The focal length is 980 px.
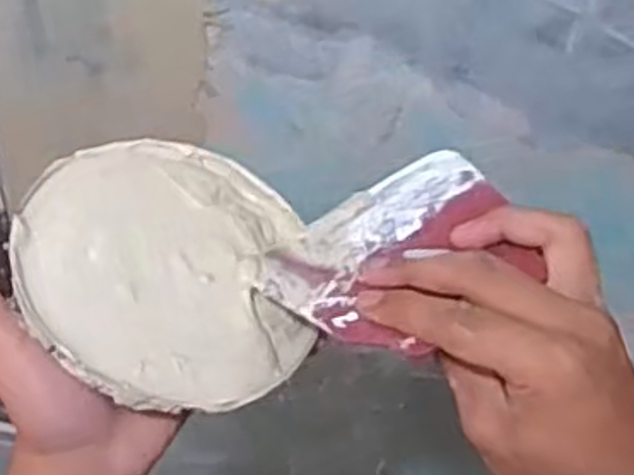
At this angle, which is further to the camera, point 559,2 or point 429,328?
point 559,2

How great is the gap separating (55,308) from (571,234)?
0.736ft

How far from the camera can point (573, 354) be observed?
39.3 cm

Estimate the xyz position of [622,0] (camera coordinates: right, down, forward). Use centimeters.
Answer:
(16.7, -13.1, 58.7)

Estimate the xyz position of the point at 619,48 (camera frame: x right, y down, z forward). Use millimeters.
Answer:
(173, -110, 615)

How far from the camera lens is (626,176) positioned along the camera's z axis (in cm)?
70.8

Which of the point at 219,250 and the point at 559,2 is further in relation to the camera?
the point at 559,2

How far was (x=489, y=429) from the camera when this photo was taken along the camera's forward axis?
1.377 ft

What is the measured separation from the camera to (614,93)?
0.647 metres

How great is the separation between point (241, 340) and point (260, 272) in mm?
35

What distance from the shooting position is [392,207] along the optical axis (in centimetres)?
48.8

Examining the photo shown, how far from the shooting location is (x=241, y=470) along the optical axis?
1.215m

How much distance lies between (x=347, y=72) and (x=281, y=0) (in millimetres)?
70

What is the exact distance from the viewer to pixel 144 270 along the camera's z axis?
0.459 meters

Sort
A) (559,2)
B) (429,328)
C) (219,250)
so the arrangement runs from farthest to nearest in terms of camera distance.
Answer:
(559,2), (219,250), (429,328)

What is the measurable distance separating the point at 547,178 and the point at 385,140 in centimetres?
11.5

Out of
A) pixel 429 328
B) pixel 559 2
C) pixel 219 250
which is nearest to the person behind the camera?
pixel 429 328

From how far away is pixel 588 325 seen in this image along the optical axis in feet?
1.333

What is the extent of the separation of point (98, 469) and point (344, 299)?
13.5 cm

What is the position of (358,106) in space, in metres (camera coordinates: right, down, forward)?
(0.025, -0.088, 0.682)

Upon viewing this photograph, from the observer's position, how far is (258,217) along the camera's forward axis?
0.510m

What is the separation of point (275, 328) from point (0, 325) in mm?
129
